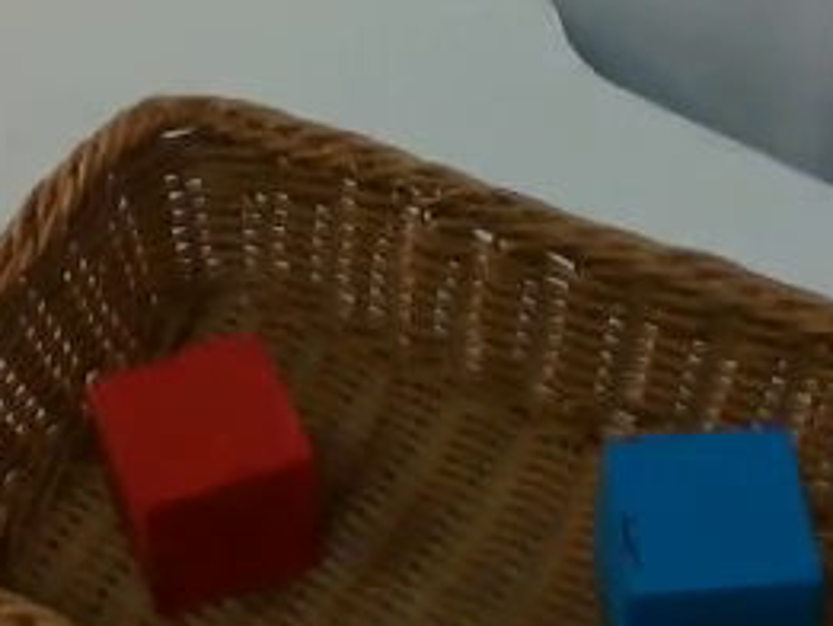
Operator: If the red block located at (x=202, y=432) and the basket located at (x=464, y=336) were moved into a crowded drawer, which would need the smaller clear patch, the red block located at (x=202, y=432) or the basket located at (x=464, y=336)?
Robot: the red block
Operator: Which way do you tap the blue cube located at (x=703, y=534), right or left in this view, to close the gap between it and the red block located at (x=202, y=432)?
Robot: left
Operator: To slide the blue cube located at (x=703, y=534) toward the centre of the photo, which side of it should I push, left or right?
Robot: right
Operator: If a gripper carried one of them right in front of its camera, which would leave less of the scene visible, the basket located at (x=464, y=336) or the red block located at (x=202, y=432)?
Robot: the basket
